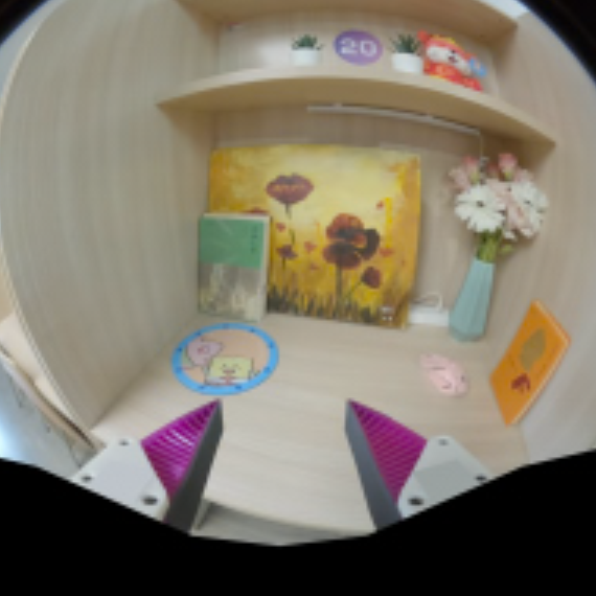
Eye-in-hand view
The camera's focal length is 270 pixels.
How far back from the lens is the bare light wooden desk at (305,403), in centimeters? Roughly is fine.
43 cm
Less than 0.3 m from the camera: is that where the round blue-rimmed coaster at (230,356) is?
No
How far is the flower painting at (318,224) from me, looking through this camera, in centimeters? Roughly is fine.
59 cm
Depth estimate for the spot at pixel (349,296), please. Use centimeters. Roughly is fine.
61 cm
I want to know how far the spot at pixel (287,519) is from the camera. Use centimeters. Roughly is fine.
25 cm
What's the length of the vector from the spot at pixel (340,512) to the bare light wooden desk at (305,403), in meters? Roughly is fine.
0.20 m
